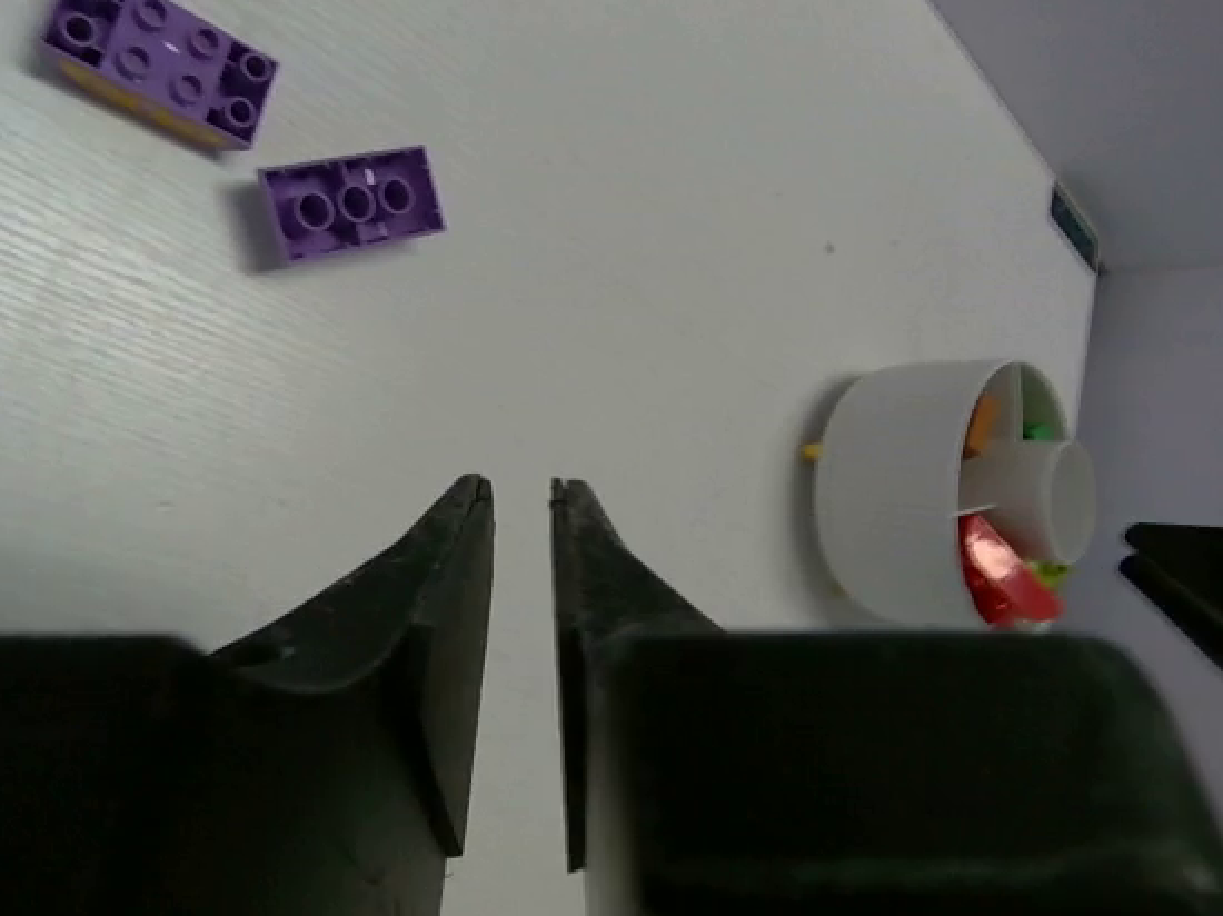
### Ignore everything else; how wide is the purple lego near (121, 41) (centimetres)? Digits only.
3.4

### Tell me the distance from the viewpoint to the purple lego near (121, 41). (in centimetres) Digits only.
25.1

